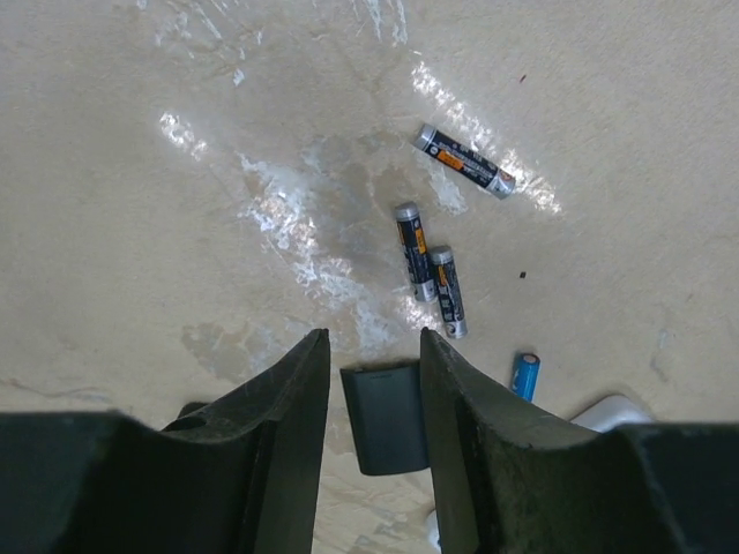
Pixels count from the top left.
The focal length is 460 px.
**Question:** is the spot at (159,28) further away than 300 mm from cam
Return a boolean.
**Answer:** False

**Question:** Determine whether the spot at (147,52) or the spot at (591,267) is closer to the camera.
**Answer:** spot at (147,52)

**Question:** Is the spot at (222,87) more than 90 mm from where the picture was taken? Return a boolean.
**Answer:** True

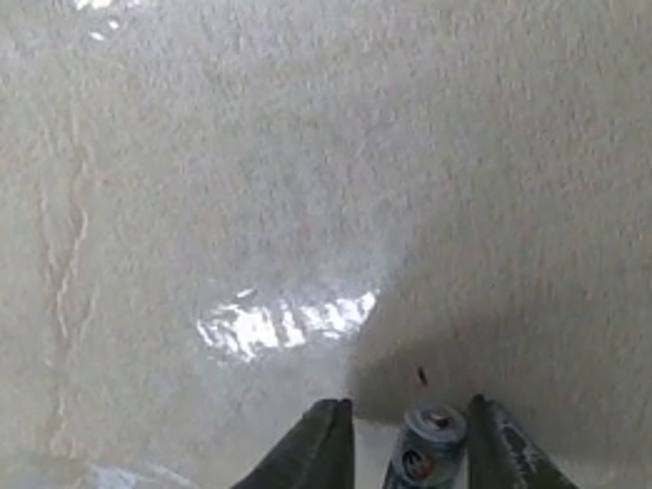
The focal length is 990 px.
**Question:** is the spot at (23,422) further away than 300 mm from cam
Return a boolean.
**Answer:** False

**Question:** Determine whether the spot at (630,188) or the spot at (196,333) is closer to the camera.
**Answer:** spot at (630,188)

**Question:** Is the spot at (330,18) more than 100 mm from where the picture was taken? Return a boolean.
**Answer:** True

